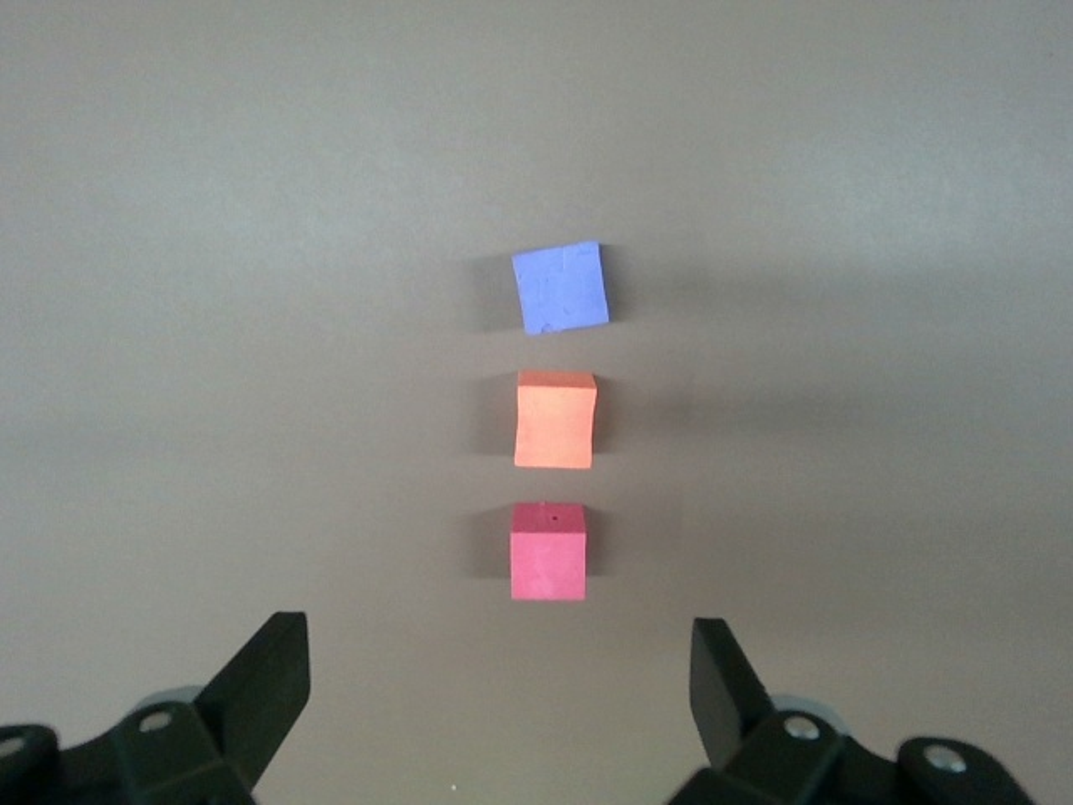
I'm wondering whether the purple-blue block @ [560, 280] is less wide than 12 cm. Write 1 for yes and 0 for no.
1
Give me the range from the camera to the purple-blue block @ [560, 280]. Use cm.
46.5 cm
